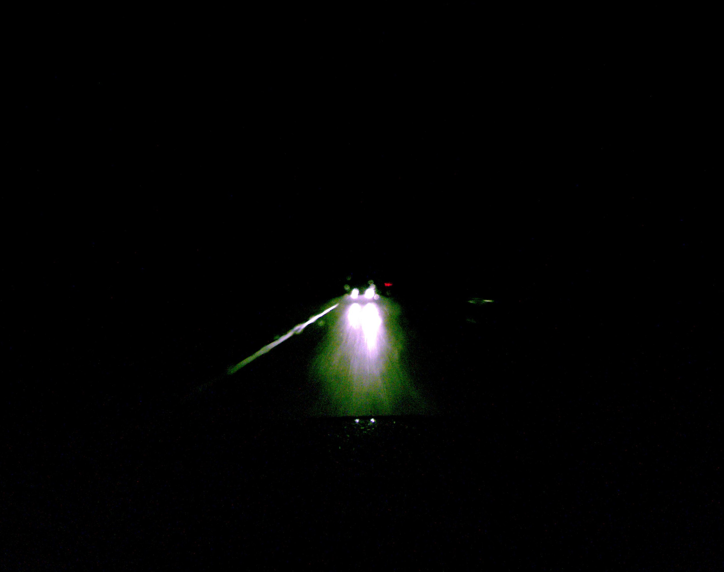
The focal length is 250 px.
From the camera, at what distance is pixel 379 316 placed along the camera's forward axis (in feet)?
44.8

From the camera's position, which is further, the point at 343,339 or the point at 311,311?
the point at 311,311

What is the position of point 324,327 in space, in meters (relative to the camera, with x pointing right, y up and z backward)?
(-1.61, -1.62, -10.62)

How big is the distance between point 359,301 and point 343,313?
32.2ft

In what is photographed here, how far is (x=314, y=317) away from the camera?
518 inches

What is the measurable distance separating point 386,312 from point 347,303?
9.51m

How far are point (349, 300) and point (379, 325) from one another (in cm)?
1875

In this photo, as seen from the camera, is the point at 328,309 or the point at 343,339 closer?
the point at 343,339

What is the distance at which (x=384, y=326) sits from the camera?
10.3 m

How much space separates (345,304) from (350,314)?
8261mm

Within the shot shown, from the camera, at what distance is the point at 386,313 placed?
1477 centimetres

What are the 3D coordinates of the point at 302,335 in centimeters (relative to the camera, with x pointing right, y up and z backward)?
(-219, -165, -911)

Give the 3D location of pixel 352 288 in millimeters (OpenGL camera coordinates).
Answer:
(-2479, 105, -56218)

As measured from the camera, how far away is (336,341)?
776cm

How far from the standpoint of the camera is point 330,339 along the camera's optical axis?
826cm

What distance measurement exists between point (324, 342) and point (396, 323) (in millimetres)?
3918

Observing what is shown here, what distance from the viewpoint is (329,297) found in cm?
3288

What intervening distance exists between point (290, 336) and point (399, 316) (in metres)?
6.45

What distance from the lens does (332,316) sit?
14.3 metres

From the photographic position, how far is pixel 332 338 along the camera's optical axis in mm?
8427
